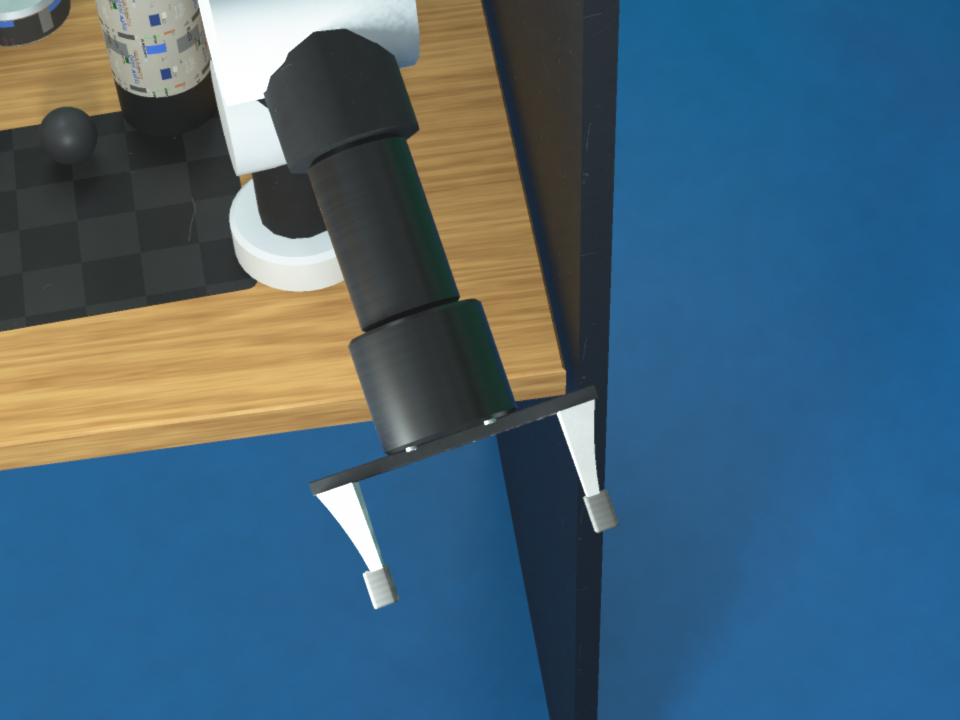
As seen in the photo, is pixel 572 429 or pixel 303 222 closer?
pixel 572 429

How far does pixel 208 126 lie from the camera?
4.810ft

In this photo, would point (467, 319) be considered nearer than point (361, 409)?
Yes

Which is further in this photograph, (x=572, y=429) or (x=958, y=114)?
(x=958, y=114)

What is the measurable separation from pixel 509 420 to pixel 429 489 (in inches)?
51.63

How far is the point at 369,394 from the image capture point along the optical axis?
0.809 metres

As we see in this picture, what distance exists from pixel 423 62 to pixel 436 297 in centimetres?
73.0

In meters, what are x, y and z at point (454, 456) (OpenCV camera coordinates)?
(-0.028, 0.107, 2.141)

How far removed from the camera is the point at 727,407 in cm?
217.2

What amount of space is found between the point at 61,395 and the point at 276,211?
0.191 m

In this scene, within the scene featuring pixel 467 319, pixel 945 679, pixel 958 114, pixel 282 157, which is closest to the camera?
pixel 467 319

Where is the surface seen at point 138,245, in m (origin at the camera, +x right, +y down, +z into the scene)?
(-0.245, -0.082, 1.391)

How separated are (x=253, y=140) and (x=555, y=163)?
0.647 feet

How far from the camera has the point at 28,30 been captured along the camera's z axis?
1.517m

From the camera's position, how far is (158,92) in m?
1.426

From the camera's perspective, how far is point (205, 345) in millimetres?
1330

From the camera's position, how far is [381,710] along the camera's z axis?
1943 mm

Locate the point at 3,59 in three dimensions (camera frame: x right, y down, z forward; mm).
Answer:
(-374, -236, 1522)

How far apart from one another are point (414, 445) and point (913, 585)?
1325mm

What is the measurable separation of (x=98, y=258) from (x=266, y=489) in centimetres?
76.8

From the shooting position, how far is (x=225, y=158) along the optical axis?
1.444 metres

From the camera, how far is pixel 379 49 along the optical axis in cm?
81.1

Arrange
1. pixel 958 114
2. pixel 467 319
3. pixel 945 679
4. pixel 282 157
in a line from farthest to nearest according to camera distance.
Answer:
pixel 958 114 > pixel 945 679 > pixel 282 157 > pixel 467 319
